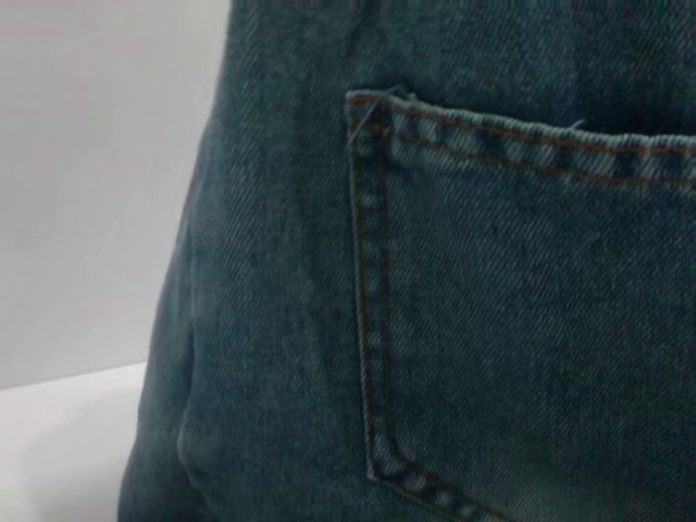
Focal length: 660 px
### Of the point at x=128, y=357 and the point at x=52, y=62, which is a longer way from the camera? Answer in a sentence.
Depth comparison of the point at x=128, y=357 and the point at x=52, y=62: the farther is the point at x=128, y=357.

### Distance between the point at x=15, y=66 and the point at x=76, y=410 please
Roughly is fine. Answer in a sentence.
The Euclidean distance from the point at x=15, y=66 to the point at x=76, y=410 measures 0.17 m.

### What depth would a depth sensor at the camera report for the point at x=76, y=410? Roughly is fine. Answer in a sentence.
Looking through the camera, the point at x=76, y=410 is about 0.34 m away.

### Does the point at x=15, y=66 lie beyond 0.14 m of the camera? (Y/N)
Y

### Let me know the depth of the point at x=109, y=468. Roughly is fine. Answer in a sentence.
The z-distance from the camera to the point at x=109, y=468 is 0.31 m.

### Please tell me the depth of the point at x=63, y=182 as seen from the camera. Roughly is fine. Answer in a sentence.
Seen from the camera, the point at x=63, y=182 lies at a depth of 0.30 m.

